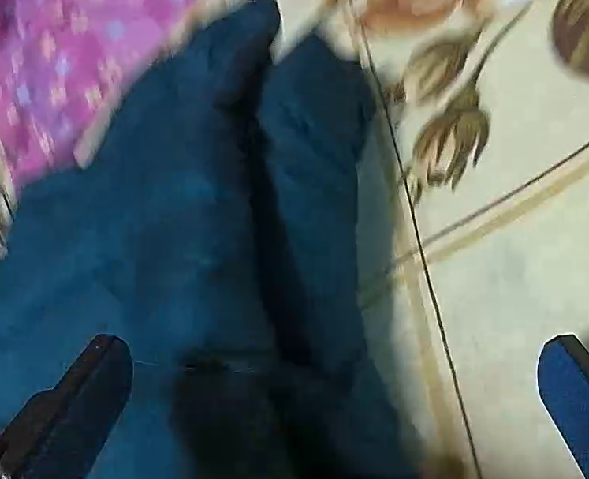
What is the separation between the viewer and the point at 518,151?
0.164 metres

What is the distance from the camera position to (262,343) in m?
0.139

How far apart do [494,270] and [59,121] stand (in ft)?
3.037

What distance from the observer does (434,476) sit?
13.7cm

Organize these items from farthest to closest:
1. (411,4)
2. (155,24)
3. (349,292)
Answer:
(155,24)
(411,4)
(349,292)

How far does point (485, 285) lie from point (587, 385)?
0.075 m

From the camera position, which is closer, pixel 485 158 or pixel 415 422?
pixel 415 422

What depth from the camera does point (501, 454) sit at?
12.5 centimetres

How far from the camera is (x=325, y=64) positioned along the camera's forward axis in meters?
0.217

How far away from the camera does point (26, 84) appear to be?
862mm

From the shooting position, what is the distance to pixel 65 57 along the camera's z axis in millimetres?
850

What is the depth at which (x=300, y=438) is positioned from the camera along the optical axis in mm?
135

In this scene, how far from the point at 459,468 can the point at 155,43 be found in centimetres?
91.9

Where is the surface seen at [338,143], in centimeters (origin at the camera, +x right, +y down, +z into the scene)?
(1.9, -4.1, 20.2)

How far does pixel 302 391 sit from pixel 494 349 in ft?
0.201

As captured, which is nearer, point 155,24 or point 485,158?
point 485,158

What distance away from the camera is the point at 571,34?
164mm

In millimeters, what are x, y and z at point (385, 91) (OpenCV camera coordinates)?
(46, -75, 237)

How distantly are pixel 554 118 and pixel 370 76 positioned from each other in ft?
0.395

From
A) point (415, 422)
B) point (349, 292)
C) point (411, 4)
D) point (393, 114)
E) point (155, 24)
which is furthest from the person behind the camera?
point (155, 24)

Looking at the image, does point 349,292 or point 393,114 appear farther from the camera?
point 393,114

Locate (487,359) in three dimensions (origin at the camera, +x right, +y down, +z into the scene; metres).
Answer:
(0.060, 0.039, 0.142)

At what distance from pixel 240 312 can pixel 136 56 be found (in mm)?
861
